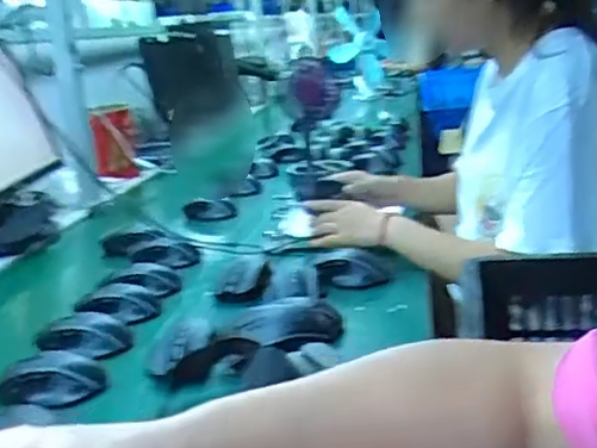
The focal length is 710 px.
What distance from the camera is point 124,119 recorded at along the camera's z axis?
1824 millimetres

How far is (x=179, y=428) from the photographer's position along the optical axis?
33.2 cm

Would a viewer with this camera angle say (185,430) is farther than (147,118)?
No

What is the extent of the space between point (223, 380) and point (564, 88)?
512mm

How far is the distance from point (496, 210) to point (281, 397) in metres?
0.651

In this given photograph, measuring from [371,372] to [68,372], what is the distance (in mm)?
440

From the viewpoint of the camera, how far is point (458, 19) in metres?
0.884

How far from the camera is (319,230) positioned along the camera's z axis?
106.6cm

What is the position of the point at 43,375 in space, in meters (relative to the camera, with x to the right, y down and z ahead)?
(-0.255, 0.152, 0.715)

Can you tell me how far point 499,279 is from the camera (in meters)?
0.760

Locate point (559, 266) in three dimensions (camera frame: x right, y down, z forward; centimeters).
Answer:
(28.3, 4.6, 76.3)

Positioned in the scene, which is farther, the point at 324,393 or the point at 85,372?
the point at 85,372

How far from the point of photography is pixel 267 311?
0.733m

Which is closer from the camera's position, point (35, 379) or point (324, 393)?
point (324, 393)

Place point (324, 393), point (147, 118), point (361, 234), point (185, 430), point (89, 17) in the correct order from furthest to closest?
point (89, 17)
point (147, 118)
point (361, 234)
point (324, 393)
point (185, 430)

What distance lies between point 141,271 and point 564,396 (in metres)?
0.750

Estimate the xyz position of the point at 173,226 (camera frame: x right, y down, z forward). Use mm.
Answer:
(-233, 6, 1328)

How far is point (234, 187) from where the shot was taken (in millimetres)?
1538

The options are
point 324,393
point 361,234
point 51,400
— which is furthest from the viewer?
point 361,234

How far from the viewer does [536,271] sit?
76.1 cm

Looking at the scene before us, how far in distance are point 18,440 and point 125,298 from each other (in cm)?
60.4

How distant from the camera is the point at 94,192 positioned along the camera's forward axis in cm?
158.4

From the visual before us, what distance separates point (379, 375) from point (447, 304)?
1.953 ft
